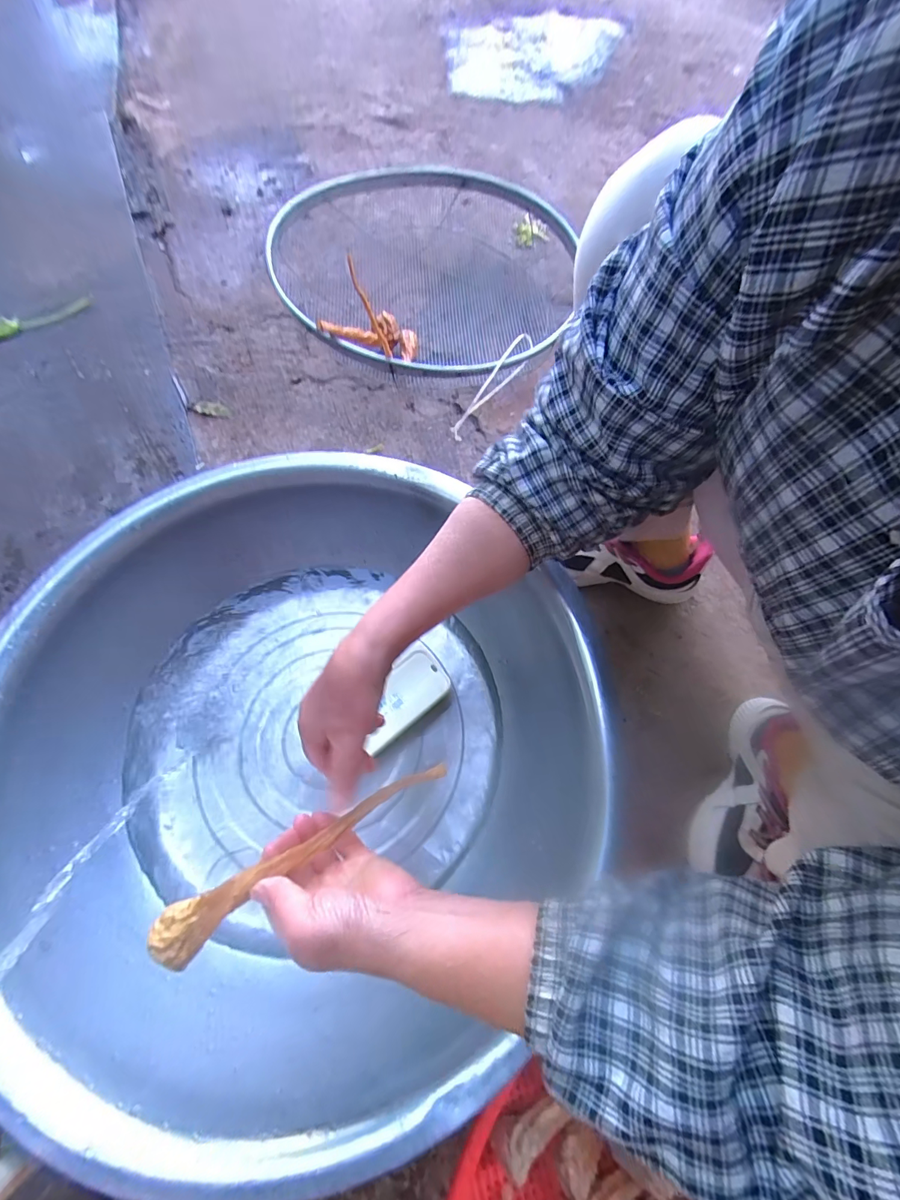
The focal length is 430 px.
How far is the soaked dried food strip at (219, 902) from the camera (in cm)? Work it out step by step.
Edges: (164, 968), (436, 765)
Physical size ~ 23.8 cm
Size in the image = sqrt((436 - 164)**2 + (968 - 765)**2) = 339 px
Distance = focal length * physical size / size in the image = 430 * 23.8 / 339 = 30.2 cm
